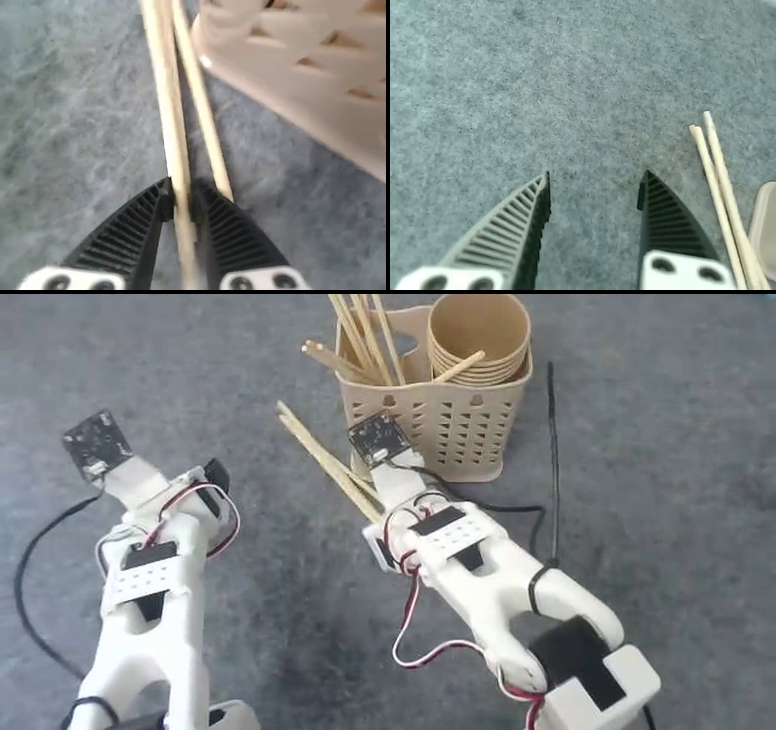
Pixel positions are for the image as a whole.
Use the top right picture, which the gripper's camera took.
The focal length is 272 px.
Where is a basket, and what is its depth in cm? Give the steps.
Position in the image: (765, 229)
Edges: (762, 186), (762, 267)
Apparent span = 267 - 186 = 81 px
Actual span ~ 5.6 cm
Depth = focal length * actual span / apparent span = 272 * 5.6 / 81 = 18.8 cm
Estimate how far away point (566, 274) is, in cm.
15.0
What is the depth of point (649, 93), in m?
0.200
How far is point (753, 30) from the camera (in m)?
0.252
